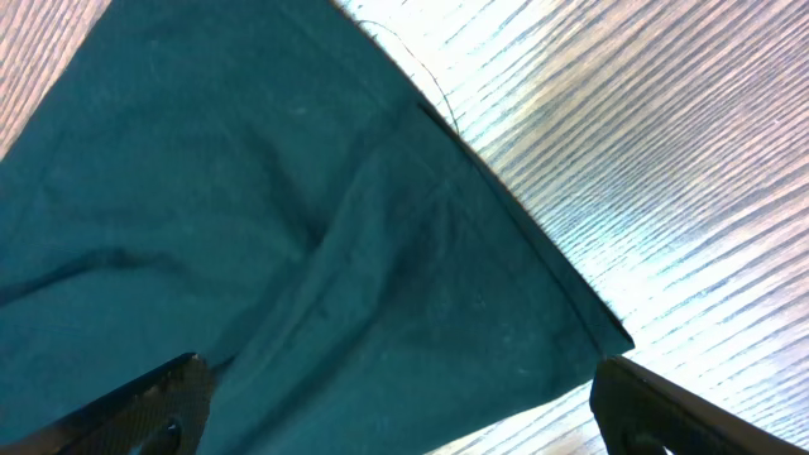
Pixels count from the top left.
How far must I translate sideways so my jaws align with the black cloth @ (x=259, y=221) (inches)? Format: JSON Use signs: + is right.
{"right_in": -3}
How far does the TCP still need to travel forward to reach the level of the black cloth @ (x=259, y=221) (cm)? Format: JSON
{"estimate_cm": 13}
